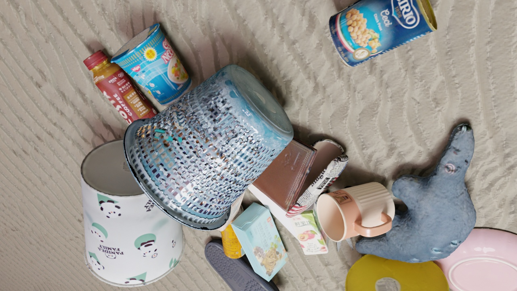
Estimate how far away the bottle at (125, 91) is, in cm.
70.8
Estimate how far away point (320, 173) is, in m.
0.619
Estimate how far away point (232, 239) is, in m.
0.832
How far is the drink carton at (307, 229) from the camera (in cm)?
75.4
